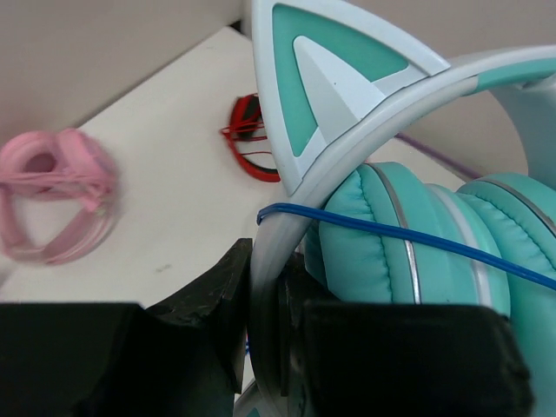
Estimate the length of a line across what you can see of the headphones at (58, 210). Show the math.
Real size ≈ 20.0 cm
Edge pixels: (58, 134), (58, 263)
Size in the image = 263 - 134 = 129 px
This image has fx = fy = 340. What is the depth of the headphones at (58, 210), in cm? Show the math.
Distance = focal length × real size / size in the image = 340 × 20.0 / 129 = 52.7 cm
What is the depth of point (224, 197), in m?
0.638
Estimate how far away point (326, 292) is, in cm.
8.8
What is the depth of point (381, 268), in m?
0.088
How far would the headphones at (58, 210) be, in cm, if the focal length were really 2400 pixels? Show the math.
Distance = focal length × real size / size in the image = 2400 × 20.0 / 129 = 372.1 cm
